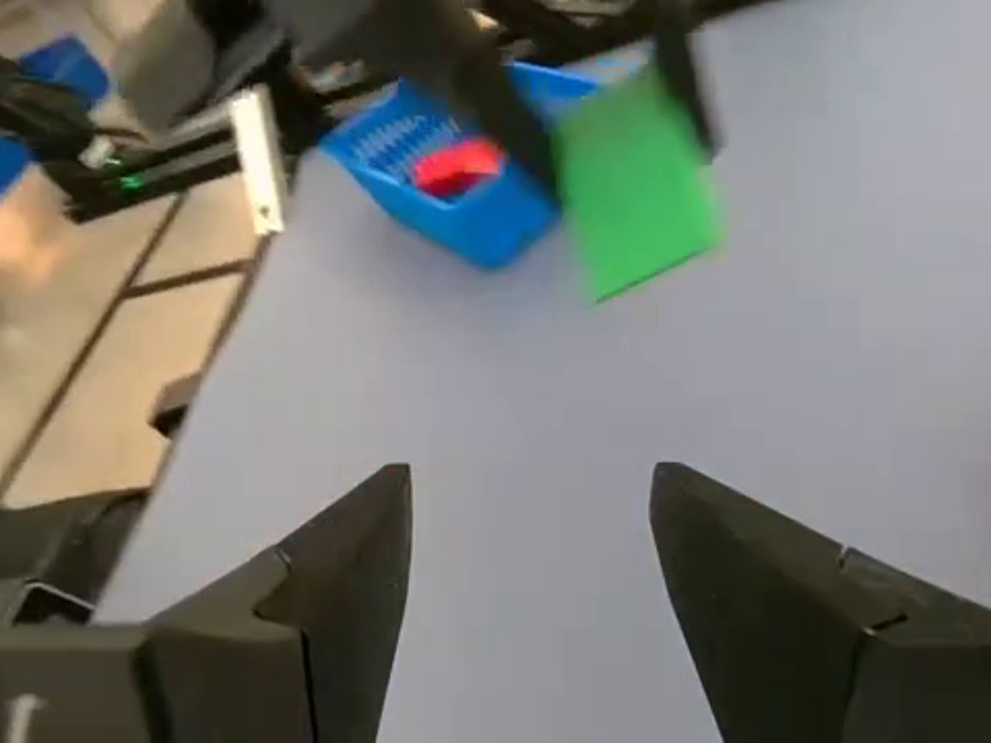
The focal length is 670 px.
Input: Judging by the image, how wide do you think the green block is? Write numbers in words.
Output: three centimetres
